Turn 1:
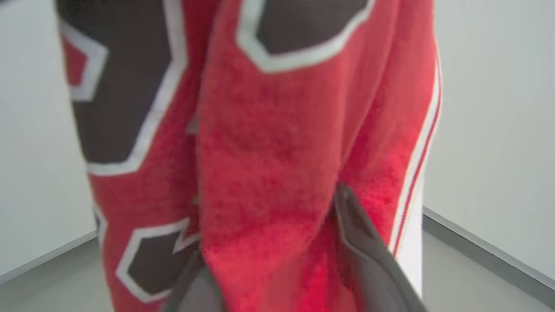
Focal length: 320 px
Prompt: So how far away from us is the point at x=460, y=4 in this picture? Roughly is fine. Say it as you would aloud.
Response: Fifty-two centimetres

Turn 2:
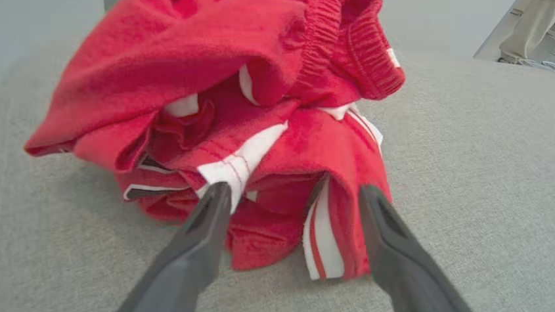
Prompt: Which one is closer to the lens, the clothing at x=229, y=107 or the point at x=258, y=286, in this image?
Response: The clothing at x=229, y=107

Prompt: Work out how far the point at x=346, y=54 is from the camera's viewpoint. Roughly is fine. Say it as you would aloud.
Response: Fourteen centimetres

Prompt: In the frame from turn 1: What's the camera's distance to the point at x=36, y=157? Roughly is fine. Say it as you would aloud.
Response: Forty-eight centimetres

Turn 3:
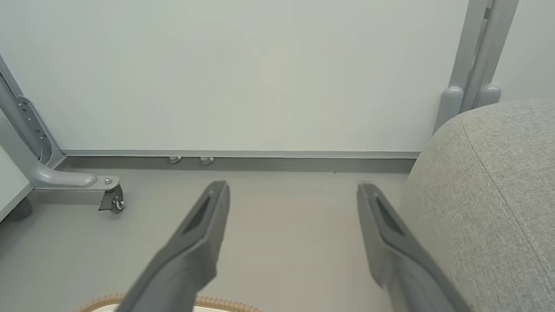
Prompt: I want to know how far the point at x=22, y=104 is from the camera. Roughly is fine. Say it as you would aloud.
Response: Seventy-six centimetres

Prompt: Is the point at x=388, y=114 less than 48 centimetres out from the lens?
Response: Nope

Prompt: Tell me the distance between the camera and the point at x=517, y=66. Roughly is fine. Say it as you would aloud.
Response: Fifty-eight centimetres

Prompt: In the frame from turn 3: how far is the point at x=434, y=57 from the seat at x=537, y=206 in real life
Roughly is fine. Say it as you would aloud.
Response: Forty-two centimetres

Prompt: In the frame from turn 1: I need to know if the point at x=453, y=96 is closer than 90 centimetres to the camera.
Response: Yep

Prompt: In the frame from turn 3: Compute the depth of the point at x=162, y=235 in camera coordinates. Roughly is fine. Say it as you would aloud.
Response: Sixty-nine centimetres

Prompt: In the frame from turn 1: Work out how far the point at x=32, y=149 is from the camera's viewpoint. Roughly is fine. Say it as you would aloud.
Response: Forty-seven centimetres

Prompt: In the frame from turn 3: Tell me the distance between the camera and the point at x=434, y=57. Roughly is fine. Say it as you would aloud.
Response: Fifty-nine centimetres

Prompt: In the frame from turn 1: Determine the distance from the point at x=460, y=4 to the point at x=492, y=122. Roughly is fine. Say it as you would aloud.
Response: Twenty centimetres

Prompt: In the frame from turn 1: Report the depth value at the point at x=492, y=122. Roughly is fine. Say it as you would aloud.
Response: Fifty-four centimetres

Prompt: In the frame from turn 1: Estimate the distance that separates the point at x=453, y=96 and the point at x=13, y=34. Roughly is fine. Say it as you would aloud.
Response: Sixty-seven centimetres

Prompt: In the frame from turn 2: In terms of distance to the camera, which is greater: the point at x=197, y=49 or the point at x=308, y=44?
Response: The point at x=308, y=44

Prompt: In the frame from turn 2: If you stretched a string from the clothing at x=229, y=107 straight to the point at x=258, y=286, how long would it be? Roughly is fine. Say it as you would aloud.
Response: Ten centimetres

